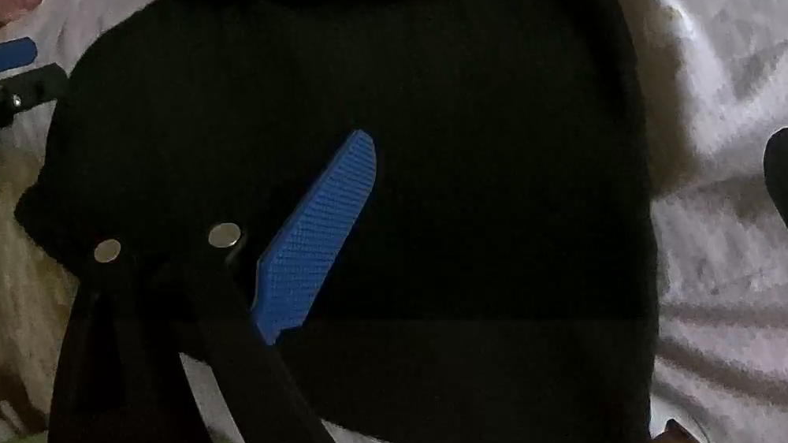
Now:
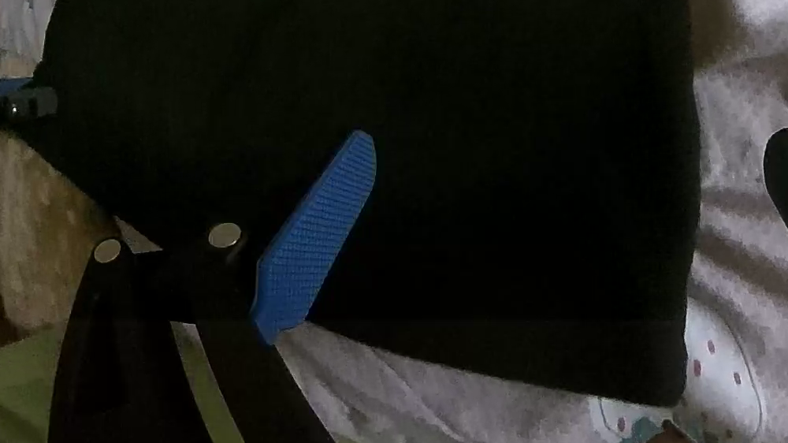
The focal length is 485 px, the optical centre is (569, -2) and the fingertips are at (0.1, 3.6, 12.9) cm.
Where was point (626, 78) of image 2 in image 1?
[587, 212]
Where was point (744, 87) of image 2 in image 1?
[699, 208]
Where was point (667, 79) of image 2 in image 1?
[625, 211]
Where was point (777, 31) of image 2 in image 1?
[726, 161]
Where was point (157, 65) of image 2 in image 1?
[158, 186]
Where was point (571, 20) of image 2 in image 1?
[536, 159]
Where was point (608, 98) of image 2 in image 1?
[572, 231]
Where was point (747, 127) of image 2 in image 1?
[703, 246]
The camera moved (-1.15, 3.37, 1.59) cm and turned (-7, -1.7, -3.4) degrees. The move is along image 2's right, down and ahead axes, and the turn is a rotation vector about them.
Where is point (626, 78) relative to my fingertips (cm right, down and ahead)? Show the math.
Same point in image 1: (587, 212)
Lens distortion: too large to triangulate
Depth ≈ 16.7 cm
Right of the camera = (x − centre x) × depth / focal length = (626 − 569) × 16.7 / 485 = 2.0 cm
Down from the camera = (y − centre y) × depth / focal length = (78 − (-2)) × 16.7 / 485 = 2.8 cm
Offset = (right, down, depth) − fingertips = (2.0, 2.8, 16.7) − (0.1, 3.6, 12.9) = (1.9, -0.8, 3.8) cm
Between the fingers? no
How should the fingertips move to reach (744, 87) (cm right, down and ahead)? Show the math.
Same point in image 1: (699, 208)
Lens distortion: too large to triangulate
Depth ≈ 17.3 cm
Right of the camera ≈ 6.6 cm
Down from the camera ≈ 3.3 cm
Offset = (right, down, depth) − fingertips = (6.6, 3.3, 17.3) − (0.1, 3.6, 12.9) = (6.5, -0.3, 4.4) cm
Between the fingers? no
